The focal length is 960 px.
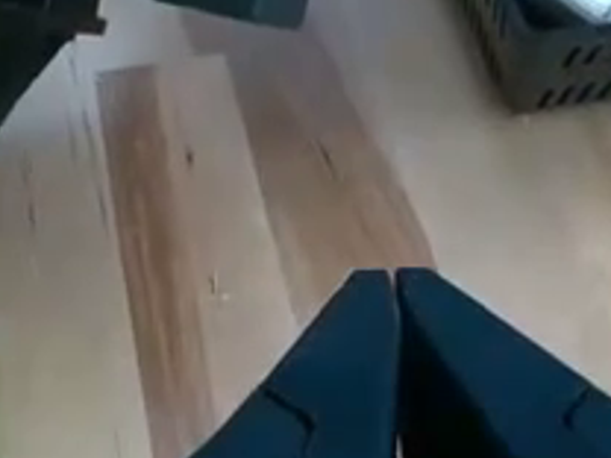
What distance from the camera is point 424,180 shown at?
11.59 inches

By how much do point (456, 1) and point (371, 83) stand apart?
2.01 inches

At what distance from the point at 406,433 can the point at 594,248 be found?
20.9cm

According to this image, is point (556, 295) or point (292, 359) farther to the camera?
point (556, 295)

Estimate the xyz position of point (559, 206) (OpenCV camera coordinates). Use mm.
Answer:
(78, -7, 291)

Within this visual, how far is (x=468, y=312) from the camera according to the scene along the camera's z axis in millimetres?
92

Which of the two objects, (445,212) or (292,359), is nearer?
(292,359)

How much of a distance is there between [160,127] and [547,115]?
0.413 feet

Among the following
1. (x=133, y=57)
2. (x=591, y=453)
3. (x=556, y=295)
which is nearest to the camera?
(x=591, y=453)

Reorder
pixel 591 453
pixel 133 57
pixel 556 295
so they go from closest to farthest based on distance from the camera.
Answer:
1. pixel 591 453
2. pixel 556 295
3. pixel 133 57

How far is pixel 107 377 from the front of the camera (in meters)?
0.26

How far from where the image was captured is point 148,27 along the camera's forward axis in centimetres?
32.3

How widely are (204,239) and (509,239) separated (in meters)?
0.09

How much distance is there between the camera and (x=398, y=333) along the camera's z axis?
0.09 meters

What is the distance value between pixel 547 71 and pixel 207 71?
11.0cm

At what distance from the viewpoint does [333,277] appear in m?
0.28

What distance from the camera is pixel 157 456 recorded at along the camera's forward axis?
24.7 cm

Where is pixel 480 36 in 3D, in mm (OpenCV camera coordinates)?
(59, -65, 315)

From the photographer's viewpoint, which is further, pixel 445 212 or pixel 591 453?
pixel 445 212

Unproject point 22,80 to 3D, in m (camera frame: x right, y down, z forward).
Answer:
(-0.076, -0.040, 0.256)

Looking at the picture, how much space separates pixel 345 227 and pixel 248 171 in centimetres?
3.5

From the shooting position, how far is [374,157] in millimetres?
299

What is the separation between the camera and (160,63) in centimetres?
31.6
